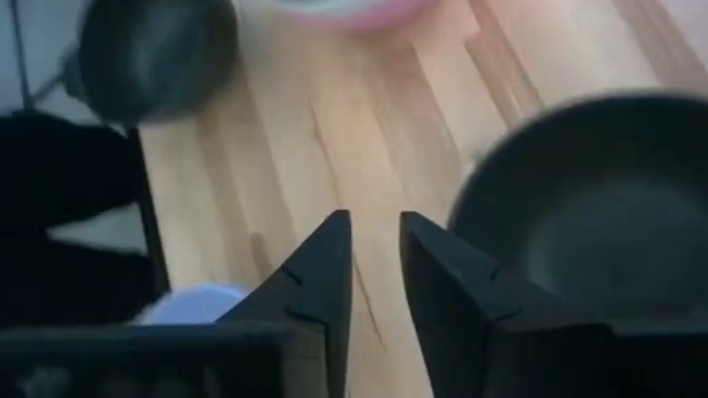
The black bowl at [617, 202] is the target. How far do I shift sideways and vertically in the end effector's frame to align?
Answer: 13.3 centimetres to the right / 4.8 centimetres down
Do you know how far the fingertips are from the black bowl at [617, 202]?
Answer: 17.9 centimetres
